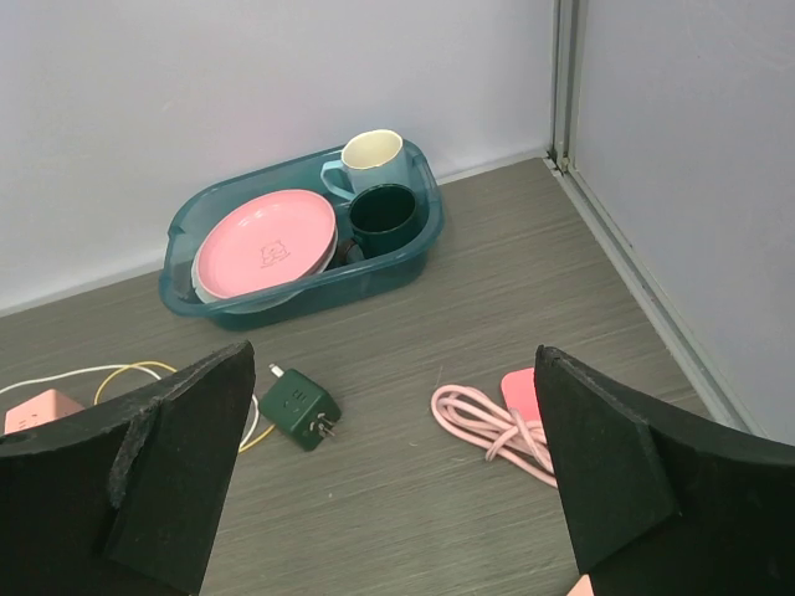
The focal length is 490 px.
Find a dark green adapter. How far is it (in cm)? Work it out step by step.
Pixel: (296, 404)
Edge pixels: (272, 386), (333, 435)
Span in the image = √((333 − 272)² + (435 − 386)²) = 78 px
Physical span ≈ 8.2 cm
Depth = focal length × physical span / span in the image = 490 × 8.2 / 78 = 51.5 cm
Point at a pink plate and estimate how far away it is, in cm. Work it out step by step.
Pixel: (275, 239)
Edge pixels: (198, 260), (334, 221)
Span in the image = √((334 − 198)² + (260 − 221)²) = 141 px
Physical span ≈ 19.6 cm
Depth = focal length × physical span / span in the image = 490 × 19.6 / 141 = 68.1 cm
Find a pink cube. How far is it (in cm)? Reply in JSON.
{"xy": [51, 404], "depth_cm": 55.1}
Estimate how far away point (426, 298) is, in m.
0.60
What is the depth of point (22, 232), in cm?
70.2
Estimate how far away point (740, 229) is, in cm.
40.7
